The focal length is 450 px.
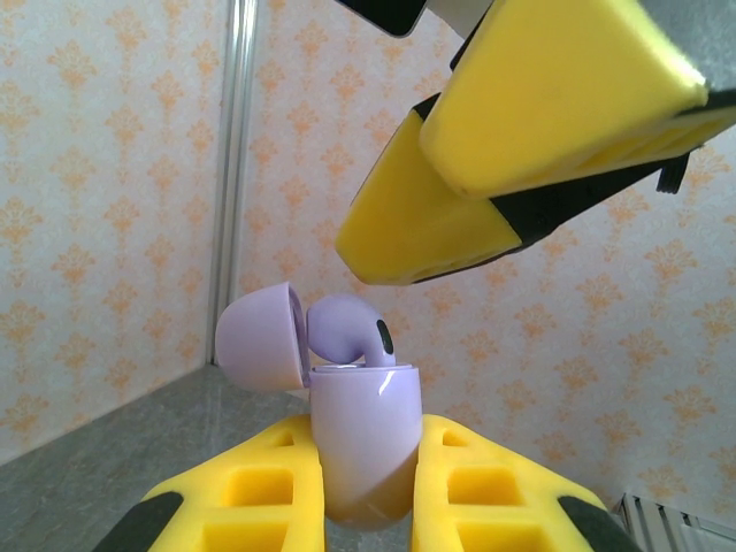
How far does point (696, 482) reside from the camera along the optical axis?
0.611m

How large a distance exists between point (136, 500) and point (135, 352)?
0.272 meters

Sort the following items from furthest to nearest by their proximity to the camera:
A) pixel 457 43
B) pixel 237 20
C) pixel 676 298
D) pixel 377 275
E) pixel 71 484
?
1. pixel 237 20
2. pixel 457 43
3. pixel 676 298
4. pixel 71 484
5. pixel 377 275

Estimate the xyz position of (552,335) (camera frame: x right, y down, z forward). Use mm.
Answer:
(275, 84, 653)

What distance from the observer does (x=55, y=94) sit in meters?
0.524

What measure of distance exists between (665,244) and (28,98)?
2.580ft

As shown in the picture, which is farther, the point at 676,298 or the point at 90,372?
the point at 90,372

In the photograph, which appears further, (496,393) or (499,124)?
(496,393)

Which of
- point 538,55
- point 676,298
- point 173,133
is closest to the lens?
point 538,55

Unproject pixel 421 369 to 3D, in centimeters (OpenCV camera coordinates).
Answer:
(9.6, 15.1, 74.0)

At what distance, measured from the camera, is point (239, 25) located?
738mm

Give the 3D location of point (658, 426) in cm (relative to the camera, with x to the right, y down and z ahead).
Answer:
(40.8, 20.6, 61.8)

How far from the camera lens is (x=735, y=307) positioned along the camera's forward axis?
56.5 centimetres

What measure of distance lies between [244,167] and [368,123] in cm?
24.3

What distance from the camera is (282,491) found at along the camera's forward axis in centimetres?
7.1

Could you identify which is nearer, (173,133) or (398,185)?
(398,185)

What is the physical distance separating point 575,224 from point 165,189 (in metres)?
0.609

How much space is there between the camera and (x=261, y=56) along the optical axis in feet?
2.489

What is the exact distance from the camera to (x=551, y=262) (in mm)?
639

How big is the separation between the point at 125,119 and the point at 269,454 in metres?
0.665

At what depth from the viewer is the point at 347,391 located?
7.5 cm

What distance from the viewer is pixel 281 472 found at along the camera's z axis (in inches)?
2.78

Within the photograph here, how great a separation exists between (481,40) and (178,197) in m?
0.737
